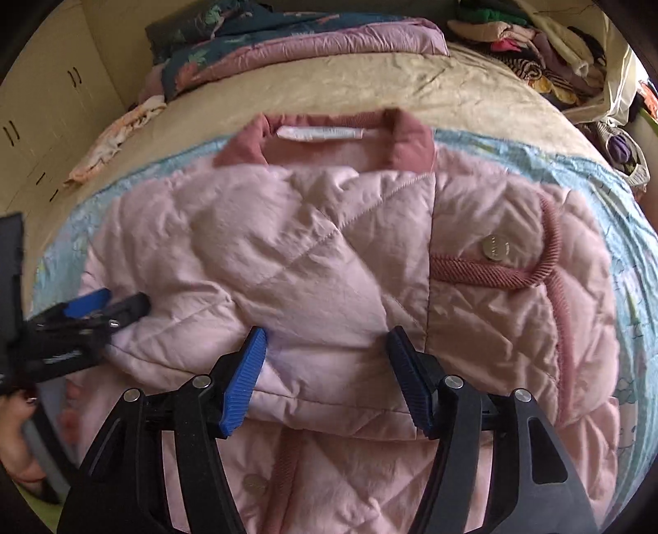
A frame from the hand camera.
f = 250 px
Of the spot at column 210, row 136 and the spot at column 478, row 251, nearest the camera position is the spot at column 478, row 251.
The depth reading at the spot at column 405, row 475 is 93 mm.
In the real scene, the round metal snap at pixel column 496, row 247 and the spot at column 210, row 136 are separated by 474 mm, point to point.
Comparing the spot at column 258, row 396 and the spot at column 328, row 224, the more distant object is the spot at column 328, row 224.
